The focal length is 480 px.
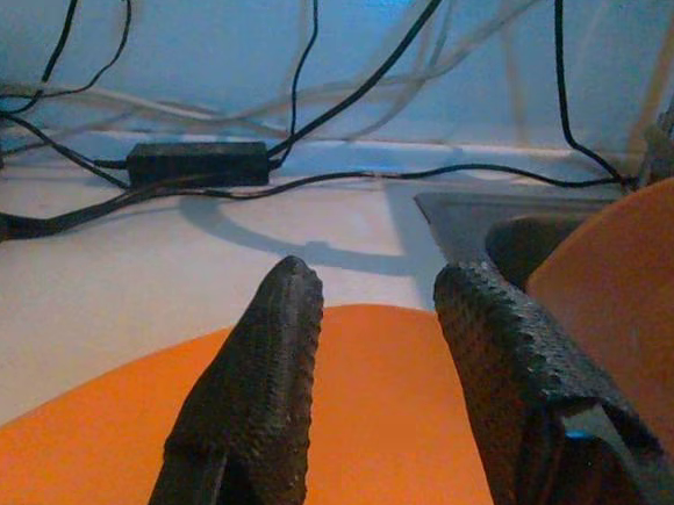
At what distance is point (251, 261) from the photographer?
332mm

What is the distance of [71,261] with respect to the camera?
0.317 metres

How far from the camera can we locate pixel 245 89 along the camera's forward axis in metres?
0.480

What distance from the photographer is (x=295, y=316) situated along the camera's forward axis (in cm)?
7.9

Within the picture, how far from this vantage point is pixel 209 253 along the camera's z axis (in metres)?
0.339

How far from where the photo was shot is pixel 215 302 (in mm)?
281

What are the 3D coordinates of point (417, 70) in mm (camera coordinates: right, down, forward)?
(85, -192, 486)

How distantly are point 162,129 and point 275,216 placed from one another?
0.183 m

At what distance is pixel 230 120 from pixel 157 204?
0.130m

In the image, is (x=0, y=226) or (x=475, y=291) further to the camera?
(x=0, y=226)

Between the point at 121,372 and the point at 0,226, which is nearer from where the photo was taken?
the point at 121,372

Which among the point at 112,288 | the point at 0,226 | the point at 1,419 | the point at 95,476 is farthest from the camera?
the point at 0,226

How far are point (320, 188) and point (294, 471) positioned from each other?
42.0 centimetres

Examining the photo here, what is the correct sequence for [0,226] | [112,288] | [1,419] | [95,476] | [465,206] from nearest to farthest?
[95,476]
[1,419]
[112,288]
[0,226]
[465,206]

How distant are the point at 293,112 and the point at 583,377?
444 mm

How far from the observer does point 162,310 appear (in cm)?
27.1

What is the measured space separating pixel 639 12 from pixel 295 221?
0.418m

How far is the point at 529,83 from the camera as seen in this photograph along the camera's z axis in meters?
0.496

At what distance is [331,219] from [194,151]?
161 mm

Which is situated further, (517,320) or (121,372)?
(121,372)

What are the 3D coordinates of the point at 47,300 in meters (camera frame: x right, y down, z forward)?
(-0.170, 0.028, 0.274)

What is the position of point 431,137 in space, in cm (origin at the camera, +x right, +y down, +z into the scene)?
(10.7, -12.9, 52.0)

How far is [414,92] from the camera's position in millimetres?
496
